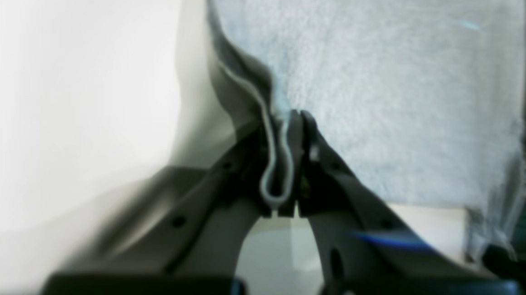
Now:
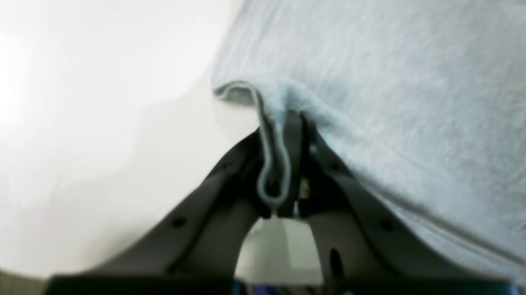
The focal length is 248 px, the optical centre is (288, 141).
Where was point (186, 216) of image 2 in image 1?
on the gripper
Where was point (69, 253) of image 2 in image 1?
out of view
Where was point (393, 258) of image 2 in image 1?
on the gripper
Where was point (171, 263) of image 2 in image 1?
on the gripper
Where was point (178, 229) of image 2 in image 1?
on the gripper
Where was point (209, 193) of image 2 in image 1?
on the gripper
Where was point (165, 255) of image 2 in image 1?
on the gripper
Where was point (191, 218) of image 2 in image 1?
on the gripper
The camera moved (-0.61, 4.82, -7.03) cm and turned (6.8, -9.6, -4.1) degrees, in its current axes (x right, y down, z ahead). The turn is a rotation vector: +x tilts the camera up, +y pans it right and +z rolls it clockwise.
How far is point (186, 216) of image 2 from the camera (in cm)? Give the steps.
Match in image 1: it moves with the camera, so can't triangulate
Depth by eye ≈ 6.5 cm
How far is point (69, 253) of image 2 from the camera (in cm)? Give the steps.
Match in image 1: out of view, so can't triangulate
Depth by eye ≈ 13.2 cm
